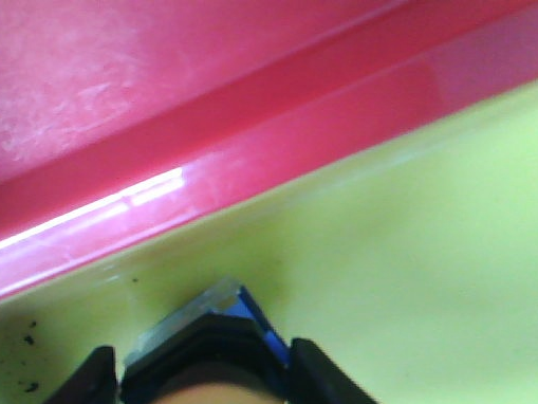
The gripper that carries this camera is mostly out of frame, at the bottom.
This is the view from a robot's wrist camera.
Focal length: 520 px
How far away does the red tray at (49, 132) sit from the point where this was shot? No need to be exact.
approx. 13 cm
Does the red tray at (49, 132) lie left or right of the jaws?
left
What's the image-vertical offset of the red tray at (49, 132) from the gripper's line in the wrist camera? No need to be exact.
5 cm up
